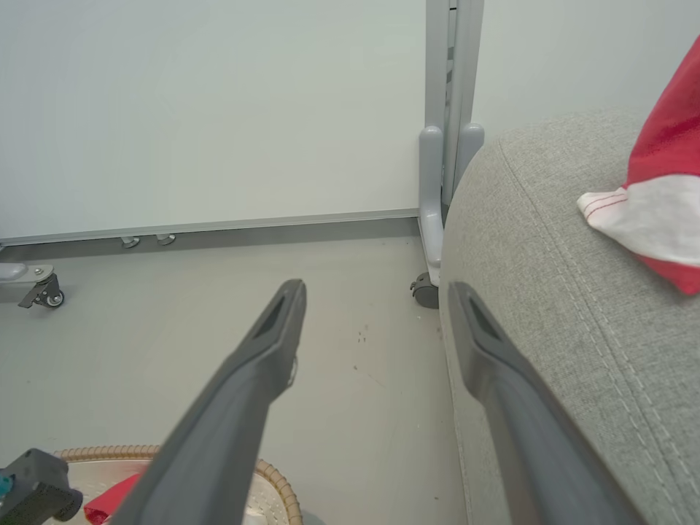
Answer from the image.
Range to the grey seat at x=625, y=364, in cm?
About 14.7 cm.
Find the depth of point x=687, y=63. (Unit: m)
About 0.146 m.
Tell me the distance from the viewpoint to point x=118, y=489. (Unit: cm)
About 34.1 cm.
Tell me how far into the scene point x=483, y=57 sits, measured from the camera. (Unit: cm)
About 52.1 cm.
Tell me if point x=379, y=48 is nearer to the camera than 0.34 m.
No.
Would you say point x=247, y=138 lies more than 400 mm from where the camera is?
Yes.
